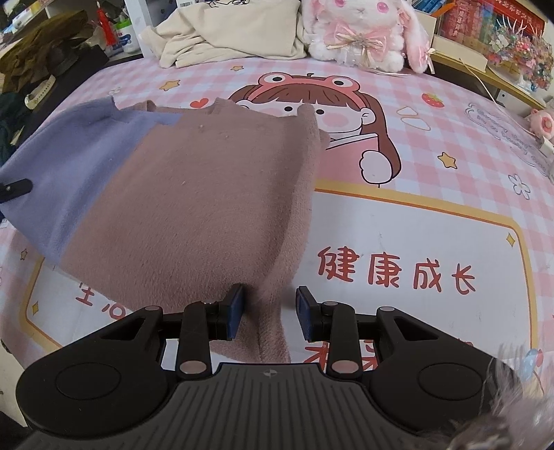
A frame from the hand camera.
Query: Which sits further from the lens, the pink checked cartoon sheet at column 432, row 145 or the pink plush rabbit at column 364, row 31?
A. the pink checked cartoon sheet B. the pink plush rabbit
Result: B
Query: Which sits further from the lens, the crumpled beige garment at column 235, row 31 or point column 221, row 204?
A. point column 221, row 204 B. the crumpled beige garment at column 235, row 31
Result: B
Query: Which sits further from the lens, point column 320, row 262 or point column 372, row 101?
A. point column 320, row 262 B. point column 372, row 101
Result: B
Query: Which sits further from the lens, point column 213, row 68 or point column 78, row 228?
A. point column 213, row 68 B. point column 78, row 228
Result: A
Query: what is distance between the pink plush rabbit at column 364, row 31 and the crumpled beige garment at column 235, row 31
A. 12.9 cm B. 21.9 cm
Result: B
